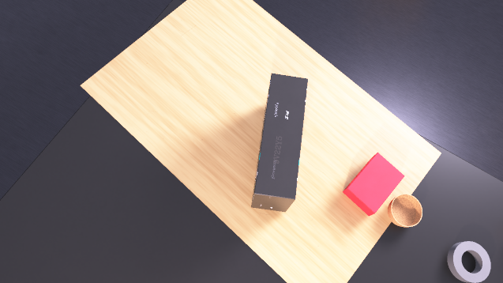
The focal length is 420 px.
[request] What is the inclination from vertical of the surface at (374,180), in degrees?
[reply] 90
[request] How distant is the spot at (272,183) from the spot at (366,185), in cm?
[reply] 17
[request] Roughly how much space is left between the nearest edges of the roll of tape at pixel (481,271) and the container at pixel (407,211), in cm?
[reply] 6
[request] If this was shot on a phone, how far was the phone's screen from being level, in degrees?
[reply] 17
